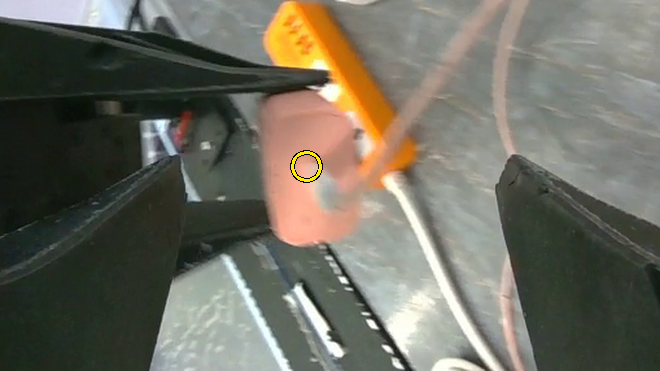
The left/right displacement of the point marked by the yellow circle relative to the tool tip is 1 centimeter to the left.
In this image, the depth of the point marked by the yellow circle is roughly 18 centimeters.
